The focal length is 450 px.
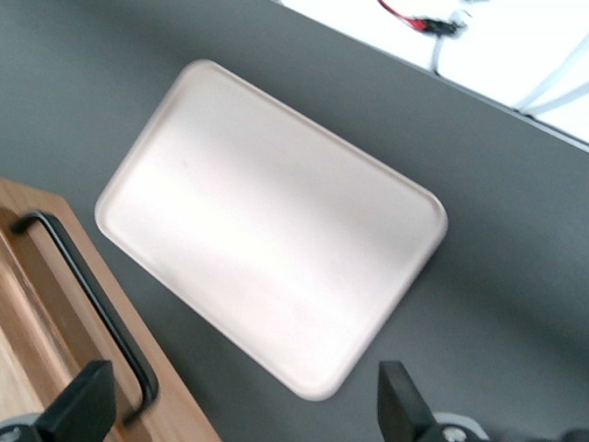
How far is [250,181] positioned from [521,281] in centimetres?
32.5

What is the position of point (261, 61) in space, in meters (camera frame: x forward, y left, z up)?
(0.580, 0.043, 0.208)

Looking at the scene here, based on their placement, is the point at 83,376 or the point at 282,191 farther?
the point at 282,191

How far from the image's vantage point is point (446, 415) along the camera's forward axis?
0.440m

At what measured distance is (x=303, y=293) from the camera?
1.737 ft

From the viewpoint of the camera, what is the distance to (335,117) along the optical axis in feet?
1.812

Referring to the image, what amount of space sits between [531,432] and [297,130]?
41.3 cm

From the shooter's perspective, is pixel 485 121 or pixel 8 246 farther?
pixel 485 121

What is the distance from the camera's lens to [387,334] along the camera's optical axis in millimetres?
507

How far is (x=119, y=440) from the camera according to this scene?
10.58 inches

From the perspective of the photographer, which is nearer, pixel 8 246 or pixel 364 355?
pixel 8 246

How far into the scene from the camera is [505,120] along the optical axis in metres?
0.516

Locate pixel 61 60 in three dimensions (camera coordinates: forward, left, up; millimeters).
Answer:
(638, 345, 238)

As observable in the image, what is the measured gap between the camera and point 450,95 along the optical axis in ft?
1.741

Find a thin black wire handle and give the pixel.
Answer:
(91, 297)

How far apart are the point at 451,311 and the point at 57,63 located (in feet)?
2.078

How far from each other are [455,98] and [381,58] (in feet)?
0.328

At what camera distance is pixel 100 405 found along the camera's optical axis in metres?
0.129
